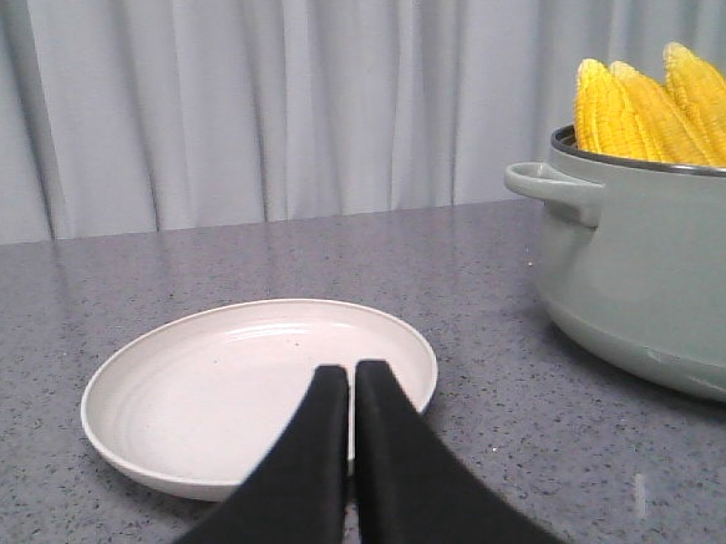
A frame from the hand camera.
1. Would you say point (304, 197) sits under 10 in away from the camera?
no
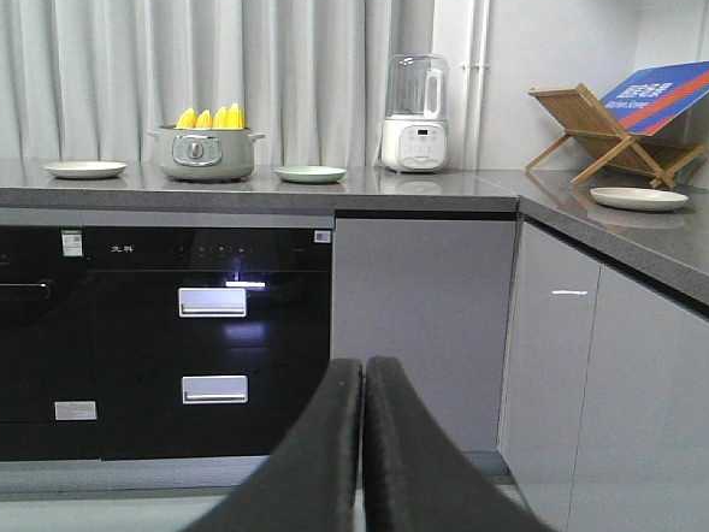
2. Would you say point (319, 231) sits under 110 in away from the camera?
yes
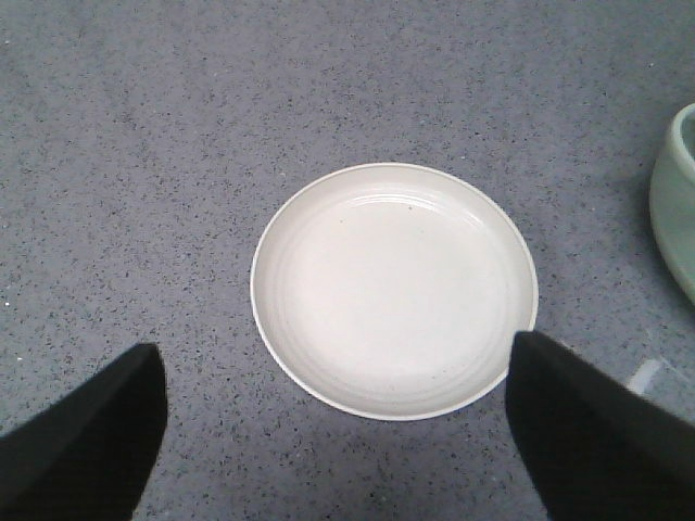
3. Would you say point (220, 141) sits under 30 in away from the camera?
yes
